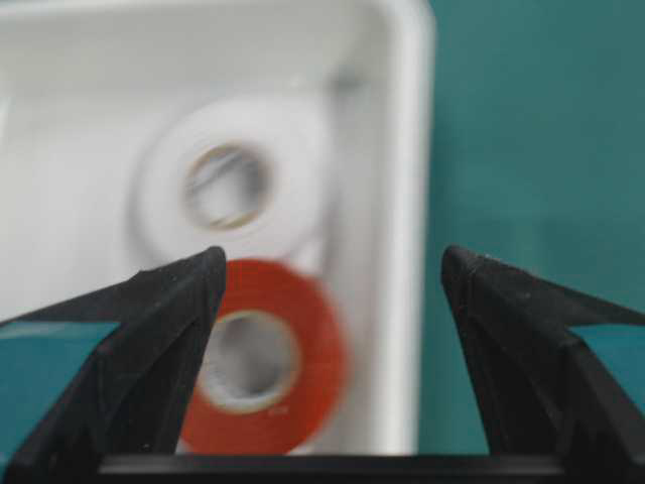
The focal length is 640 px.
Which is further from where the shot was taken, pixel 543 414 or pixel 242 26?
pixel 242 26

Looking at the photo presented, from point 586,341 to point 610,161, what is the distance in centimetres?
18.4

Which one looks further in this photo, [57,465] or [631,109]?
[631,109]

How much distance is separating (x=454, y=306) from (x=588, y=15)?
185 millimetres

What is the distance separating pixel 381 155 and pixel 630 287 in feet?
0.35

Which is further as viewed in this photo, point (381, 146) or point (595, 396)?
point (381, 146)

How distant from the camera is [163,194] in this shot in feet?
0.87

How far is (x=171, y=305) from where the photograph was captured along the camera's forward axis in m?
0.13

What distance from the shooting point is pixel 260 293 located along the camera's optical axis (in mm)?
231

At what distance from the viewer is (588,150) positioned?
0.26 meters

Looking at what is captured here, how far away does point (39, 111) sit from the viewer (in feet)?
1.02

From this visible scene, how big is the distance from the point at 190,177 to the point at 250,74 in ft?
0.19

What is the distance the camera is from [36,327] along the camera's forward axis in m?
0.10

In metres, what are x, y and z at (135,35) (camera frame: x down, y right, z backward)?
(-0.087, -0.076, -0.275)

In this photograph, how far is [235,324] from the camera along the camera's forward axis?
254 millimetres

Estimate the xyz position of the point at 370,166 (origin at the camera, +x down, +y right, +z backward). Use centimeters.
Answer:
(-2.9, 2.4, -26.4)

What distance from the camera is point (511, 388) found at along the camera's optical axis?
0.13 m

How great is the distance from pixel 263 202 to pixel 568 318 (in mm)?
168

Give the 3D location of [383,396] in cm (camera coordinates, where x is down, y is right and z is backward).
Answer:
(5.2, 2.3, -20.9)

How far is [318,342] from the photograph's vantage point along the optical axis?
22.8 centimetres

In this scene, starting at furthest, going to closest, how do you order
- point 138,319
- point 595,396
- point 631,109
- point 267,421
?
1. point 631,109
2. point 267,421
3. point 138,319
4. point 595,396

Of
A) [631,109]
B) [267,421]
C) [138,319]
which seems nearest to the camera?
[138,319]

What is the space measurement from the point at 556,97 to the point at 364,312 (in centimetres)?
12.1
